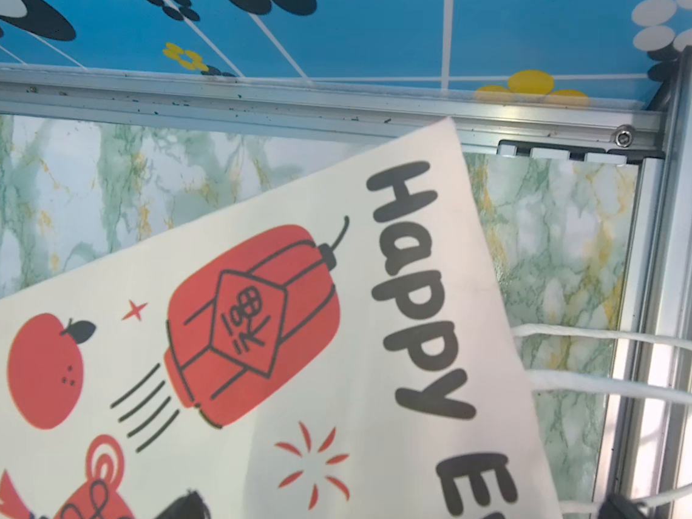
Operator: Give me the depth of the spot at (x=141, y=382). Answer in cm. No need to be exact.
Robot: 14 cm
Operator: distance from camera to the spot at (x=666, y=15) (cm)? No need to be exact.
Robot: 17 cm
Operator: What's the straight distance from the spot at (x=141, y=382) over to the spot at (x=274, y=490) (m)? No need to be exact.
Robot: 0.06 m
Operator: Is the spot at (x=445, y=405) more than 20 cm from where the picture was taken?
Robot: No
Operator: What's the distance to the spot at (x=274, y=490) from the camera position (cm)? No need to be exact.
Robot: 11 cm
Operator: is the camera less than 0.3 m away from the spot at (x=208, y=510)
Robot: Yes
